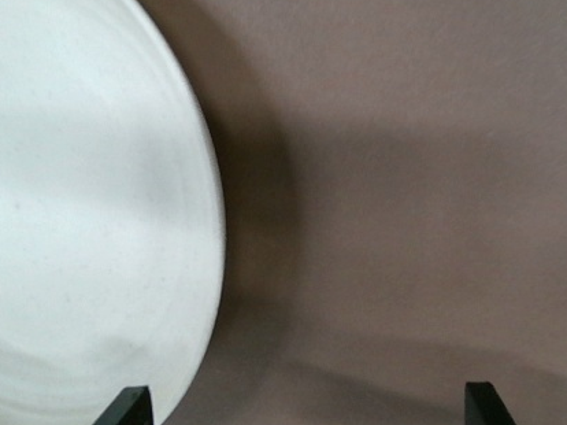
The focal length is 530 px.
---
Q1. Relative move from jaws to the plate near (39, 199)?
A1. Left by 10.5 centimeters, up by 5.6 centimeters and forward by 4.4 centimeters.

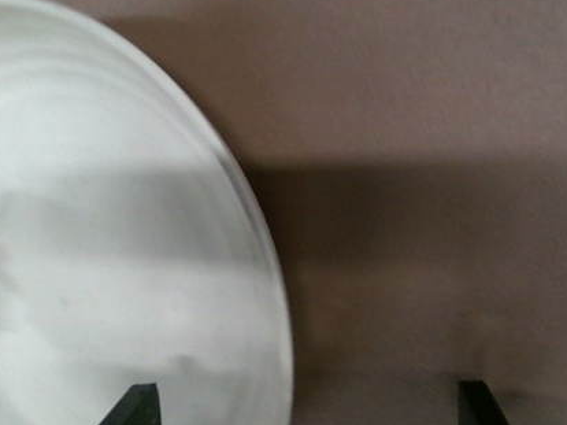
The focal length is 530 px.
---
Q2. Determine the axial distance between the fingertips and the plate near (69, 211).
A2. 2.5 centimeters.

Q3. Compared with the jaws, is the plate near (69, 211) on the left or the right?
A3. Left.

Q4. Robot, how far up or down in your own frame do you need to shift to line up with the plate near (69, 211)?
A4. Up by 5.4 centimeters.

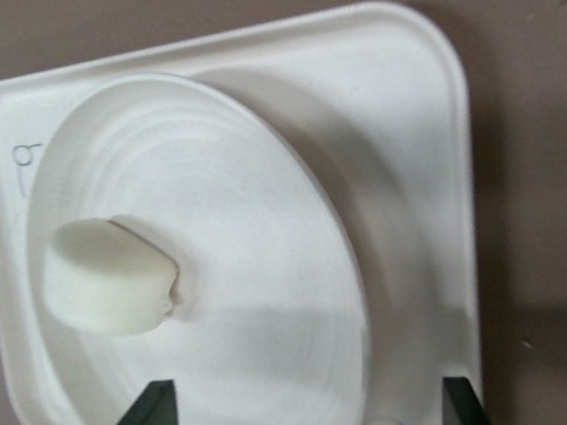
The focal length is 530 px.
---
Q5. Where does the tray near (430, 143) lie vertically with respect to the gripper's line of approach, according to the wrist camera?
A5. Up by 7.7 centimeters.

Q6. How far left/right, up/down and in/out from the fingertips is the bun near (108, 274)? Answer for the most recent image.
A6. Left by 9.0 centimeters, up by 2.0 centimeters and forward by 6.7 centimeters.

